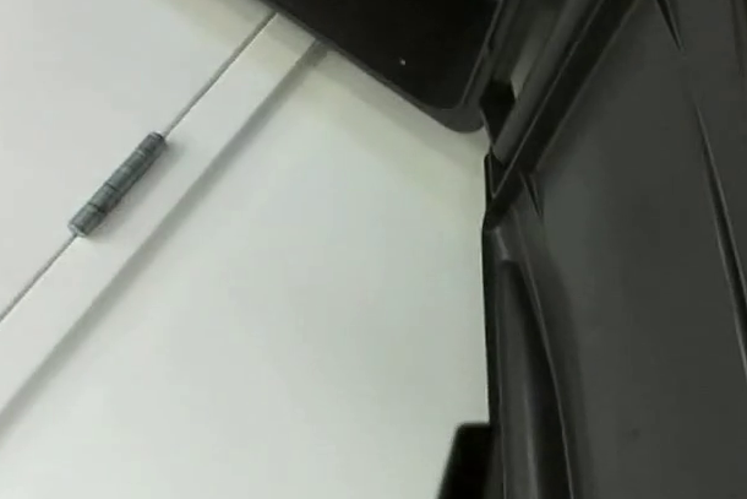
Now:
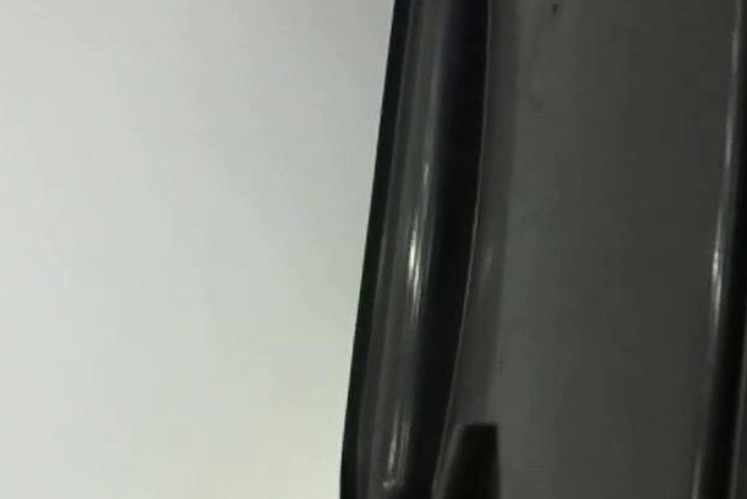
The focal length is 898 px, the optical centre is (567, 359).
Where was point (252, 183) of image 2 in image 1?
out of view
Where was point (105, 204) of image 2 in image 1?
out of view
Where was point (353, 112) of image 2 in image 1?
hidden
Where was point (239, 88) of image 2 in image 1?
[369, 480]
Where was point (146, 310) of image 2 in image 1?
out of view
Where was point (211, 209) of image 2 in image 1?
out of view
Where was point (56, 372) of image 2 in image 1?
out of view
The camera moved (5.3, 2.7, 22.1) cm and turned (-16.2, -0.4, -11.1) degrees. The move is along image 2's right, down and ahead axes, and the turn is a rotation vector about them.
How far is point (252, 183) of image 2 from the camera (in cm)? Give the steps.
In image 1: out of view, so can't triangulate
Estimated depth ≈ 64.2 cm
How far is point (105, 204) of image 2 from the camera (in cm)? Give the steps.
In image 1: out of view, so can't triangulate
Estimated depth ≈ 61.2 cm
